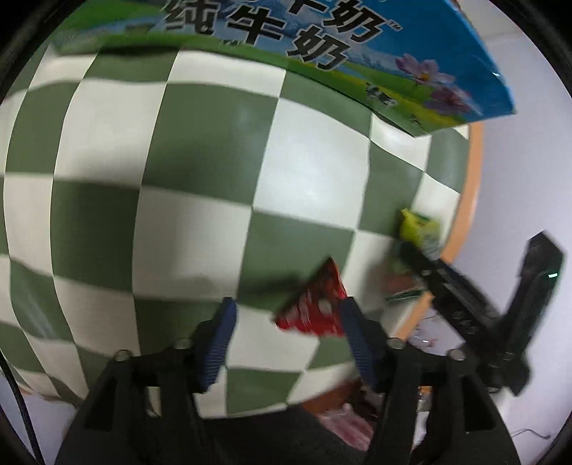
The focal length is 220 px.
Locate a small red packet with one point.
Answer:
[315,308]

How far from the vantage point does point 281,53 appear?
0.10 m

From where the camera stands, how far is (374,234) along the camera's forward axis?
0.667 ft

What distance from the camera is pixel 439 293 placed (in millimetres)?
159

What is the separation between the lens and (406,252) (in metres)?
0.20

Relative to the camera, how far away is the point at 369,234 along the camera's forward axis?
0.20 m

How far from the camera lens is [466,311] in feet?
0.43

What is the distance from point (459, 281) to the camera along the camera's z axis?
0.15 m
